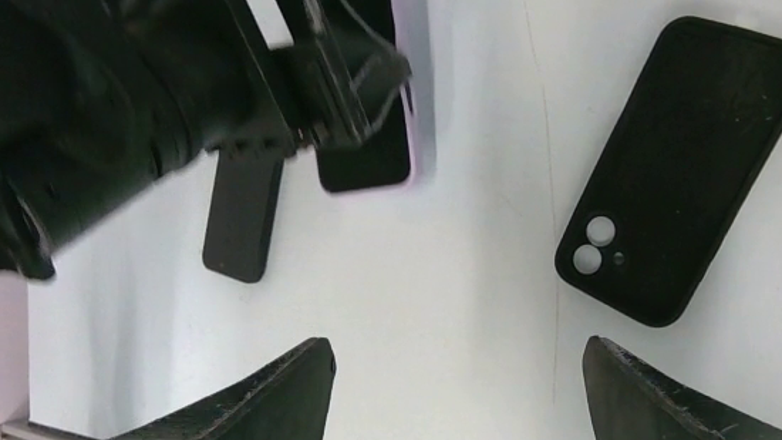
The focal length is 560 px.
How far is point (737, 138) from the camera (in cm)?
27.3
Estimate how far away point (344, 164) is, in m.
0.350
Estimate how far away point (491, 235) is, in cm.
35.3
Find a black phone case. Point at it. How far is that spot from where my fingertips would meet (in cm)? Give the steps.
Where the fingertips would meet: pixel (450, 338), depth ~ 14.9 cm
Black phone case: pixel (690, 168), depth ~ 28.5 cm
Ahead = object depth - fingertip depth = 28.5 - 14.9 = 13.6 cm
Right of the fingertips ~ 12.2 cm
Down from the fingertips ~ -7.2 cm
Total distance = sqrt(ahead**2 + right**2 + down**2) = sqrt(13.6**2 + 12.2**2 + (-7.2)**2) = 19.6 cm
